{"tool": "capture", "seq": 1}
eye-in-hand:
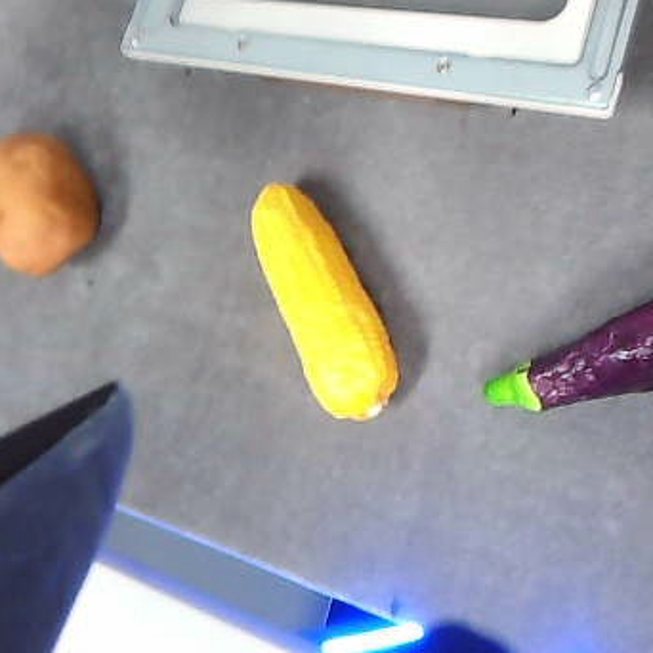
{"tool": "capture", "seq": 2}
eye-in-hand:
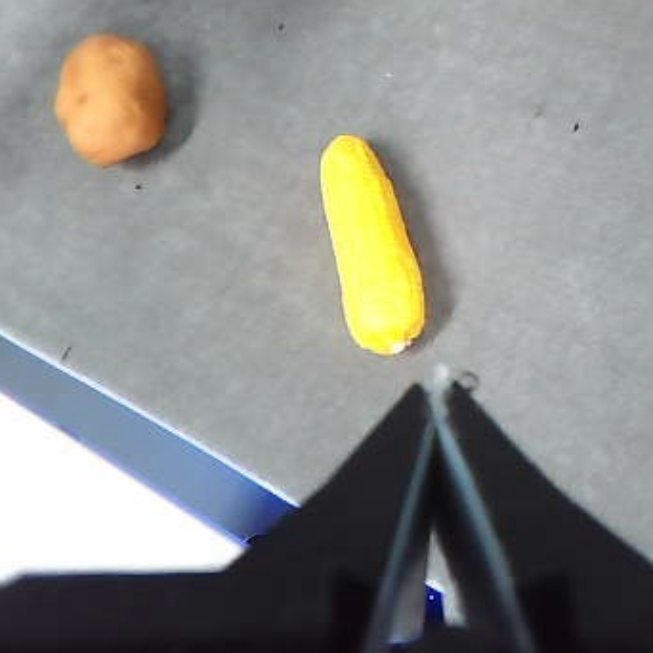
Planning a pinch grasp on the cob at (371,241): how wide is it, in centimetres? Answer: 4.4 cm
